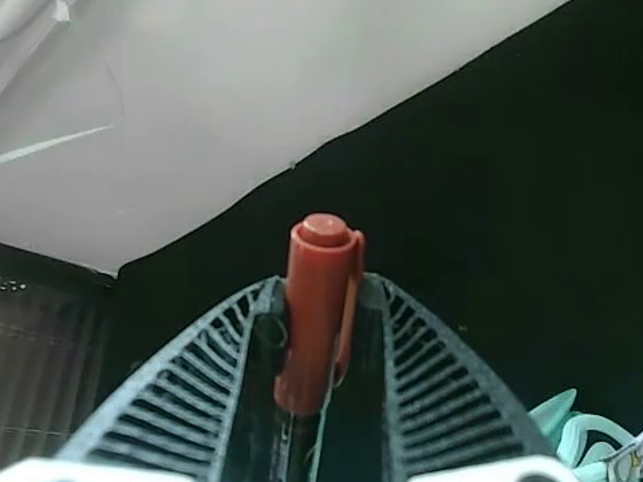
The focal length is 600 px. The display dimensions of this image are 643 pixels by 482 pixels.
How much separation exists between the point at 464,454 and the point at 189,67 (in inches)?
15.08

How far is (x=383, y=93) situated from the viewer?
0.462 meters

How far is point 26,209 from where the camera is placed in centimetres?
59.5

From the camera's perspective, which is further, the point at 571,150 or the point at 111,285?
the point at 111,285

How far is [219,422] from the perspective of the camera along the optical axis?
0.097 metres

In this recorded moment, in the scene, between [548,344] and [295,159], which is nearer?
[548,344]

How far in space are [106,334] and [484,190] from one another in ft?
1.750

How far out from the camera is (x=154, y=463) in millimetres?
89

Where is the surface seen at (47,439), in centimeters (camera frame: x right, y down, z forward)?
(-29.6, 21.5, 68.6)

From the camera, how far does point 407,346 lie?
0.114 metres

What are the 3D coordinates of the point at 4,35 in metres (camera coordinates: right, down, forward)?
(-0.184, -0.120, 0.357)

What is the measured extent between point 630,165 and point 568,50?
0.097 m

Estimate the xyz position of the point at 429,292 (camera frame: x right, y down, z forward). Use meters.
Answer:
(0.074, 0.035, 0.414)

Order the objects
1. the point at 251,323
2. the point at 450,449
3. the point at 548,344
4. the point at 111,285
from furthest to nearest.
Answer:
the point at 111,285 > the point at 548,344 > the point at 251,323 > the point at 450,449

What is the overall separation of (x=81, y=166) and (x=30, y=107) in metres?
0.097

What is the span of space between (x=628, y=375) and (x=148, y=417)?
0.280 m

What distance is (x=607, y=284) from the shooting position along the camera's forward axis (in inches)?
12.79

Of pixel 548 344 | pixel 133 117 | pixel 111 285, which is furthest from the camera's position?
pixel 111 285

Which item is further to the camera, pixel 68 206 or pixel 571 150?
pixel 68 206

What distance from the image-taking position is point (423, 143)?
1.496 ft

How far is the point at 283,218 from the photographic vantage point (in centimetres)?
55.9

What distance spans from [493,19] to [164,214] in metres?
0.371

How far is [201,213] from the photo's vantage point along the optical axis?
24.38 inches
